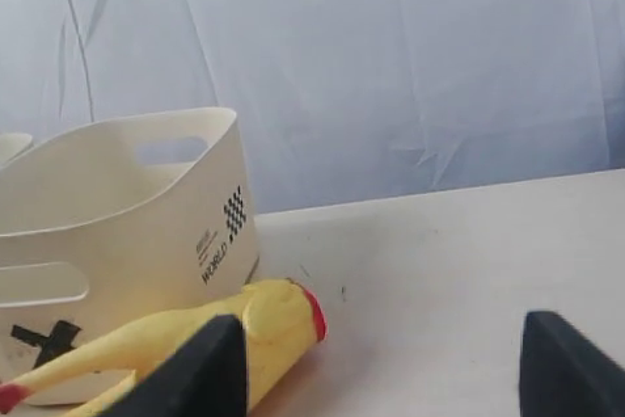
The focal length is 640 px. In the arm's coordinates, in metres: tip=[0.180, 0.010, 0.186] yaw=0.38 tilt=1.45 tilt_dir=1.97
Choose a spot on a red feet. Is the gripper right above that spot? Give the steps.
Red feet: pixel (1, 397)
Spot straight below the gripper: below the picture
Error right in the picture: about -0.227 m
Error up in the picture: about 0.173 m
Picture right, in the arm's axes = (cos(yaw), sin(yaw)) = (cos(0.38), sin(0.38)) = (0.929, 0.371)
Picture up, in the arm's axes = (-sin(yaw), cos(yaw)) = (-0.371, 0.929)
Move = error right * picture right + error up * picture up = -0.227 * (0.929, 0.371) + 0.173 * (-0.371, 0.929) = (-0.275, 0.076) m
New position = tip + move = (0.180, 0.010) + (-0.275, 0.076) = (-0.095, 0.086) m
Length of the move = sqrt((-0.275)^2 + 0.076^2) = 0.285 m
Lined up (within 0.02 m)? 0.285 >= 0.02, so no
